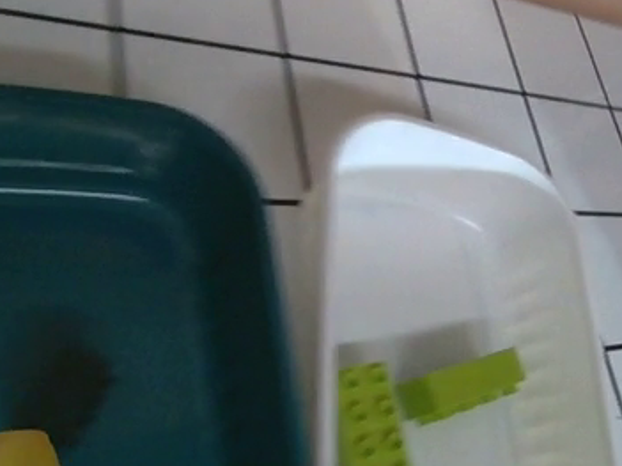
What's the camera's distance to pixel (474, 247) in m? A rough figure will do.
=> 0.43 m
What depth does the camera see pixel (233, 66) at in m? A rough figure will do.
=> 0.41 m
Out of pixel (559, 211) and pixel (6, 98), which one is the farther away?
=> pixel (559, 211)
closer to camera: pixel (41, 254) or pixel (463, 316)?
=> pixel (41, 254)
